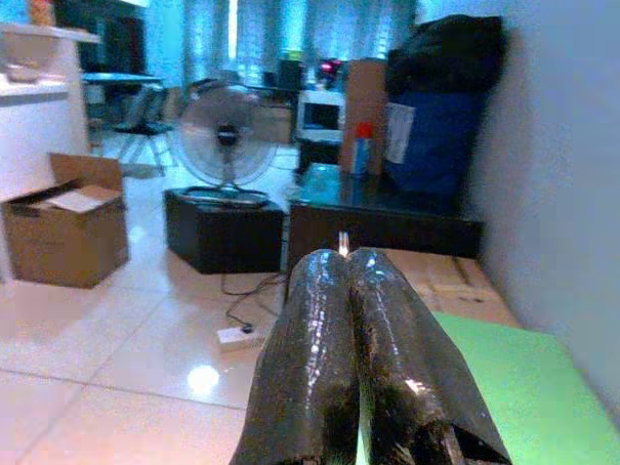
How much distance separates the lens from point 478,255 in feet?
3.399

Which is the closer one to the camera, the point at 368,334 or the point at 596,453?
the point at 368,334

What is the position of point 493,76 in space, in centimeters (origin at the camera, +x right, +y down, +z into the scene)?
(46.8, -39.7, 104.8)

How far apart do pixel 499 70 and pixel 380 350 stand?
3.822ft

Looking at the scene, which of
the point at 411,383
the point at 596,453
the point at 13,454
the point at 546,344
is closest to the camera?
the point at 411,383

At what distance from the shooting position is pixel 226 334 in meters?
1.215

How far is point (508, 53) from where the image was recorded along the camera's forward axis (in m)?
0.998

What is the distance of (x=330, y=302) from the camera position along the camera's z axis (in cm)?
7.1

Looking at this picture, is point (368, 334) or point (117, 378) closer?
point (368, 334)

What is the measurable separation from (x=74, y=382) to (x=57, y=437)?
0.160m

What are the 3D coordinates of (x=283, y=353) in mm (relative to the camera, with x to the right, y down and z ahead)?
(-4, 19, 62)

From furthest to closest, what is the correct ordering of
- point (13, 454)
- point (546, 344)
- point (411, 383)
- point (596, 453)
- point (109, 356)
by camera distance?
point (109, 356) > point (13, 454) > point (546, 344) > point (596, 453) > point (411, 383)

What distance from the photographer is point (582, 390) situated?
0.588 m

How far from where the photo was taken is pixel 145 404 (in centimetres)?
101.2

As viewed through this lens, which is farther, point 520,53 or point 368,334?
point 520,53

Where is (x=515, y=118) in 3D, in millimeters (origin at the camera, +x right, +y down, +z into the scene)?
(460, -254, 918)

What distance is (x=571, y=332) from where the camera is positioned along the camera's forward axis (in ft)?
2.173

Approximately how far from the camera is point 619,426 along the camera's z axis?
0.539 metres

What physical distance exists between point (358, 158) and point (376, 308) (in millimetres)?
1257

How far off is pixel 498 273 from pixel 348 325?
95.7 centimetres

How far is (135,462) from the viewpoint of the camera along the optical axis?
34.60 inches

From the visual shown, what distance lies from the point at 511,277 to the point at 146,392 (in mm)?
918
